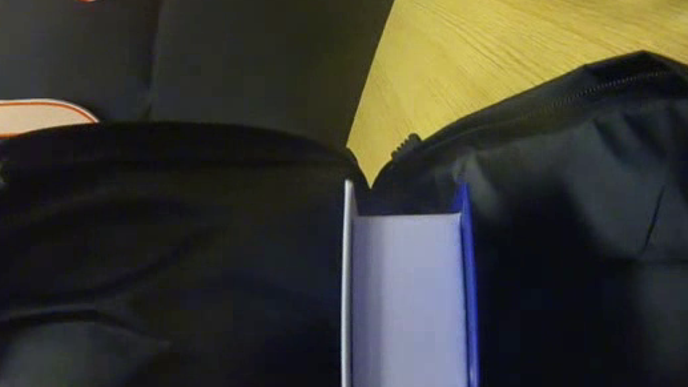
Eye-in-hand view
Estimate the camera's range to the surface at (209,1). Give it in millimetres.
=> I'd say 475 millimetres.
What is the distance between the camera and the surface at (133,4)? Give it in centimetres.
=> Maybe 44.5 centimetres.
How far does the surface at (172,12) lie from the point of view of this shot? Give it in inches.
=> Its depth is about 18.5 inches.
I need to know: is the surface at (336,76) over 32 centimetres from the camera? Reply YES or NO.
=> YES
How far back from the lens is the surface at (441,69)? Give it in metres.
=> It's roughly 0.359 metres from the lens.
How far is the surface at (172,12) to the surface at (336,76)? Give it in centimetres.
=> roughly 25.6 centimetres
